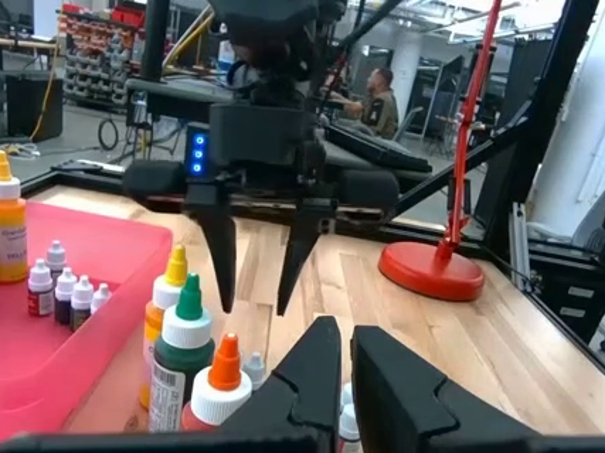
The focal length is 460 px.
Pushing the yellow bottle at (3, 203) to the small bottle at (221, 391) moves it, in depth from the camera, closer
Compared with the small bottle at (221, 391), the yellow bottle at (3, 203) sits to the left in the photo.
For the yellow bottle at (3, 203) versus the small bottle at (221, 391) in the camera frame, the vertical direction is up.
